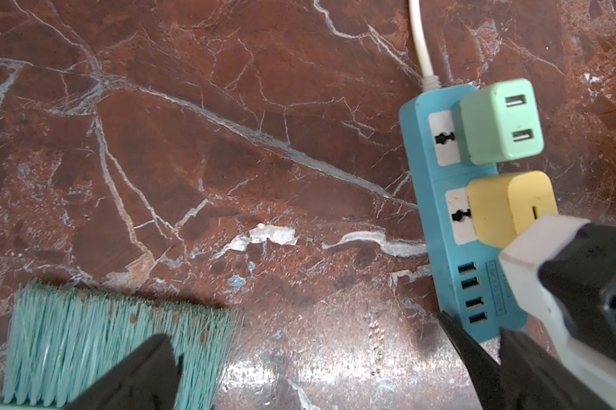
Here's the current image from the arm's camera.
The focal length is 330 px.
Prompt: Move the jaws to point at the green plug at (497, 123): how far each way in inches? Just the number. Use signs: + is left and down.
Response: (-3.5, -1.0)

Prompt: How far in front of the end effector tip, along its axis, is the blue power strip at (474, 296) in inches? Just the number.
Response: 3.7

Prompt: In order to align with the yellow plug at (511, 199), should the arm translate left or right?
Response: right

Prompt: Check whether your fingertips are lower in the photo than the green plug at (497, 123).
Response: Yep

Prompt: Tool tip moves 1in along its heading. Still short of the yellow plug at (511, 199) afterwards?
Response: Yep

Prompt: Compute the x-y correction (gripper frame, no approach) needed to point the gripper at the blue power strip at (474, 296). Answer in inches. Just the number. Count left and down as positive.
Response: (-3.6, 3.2)

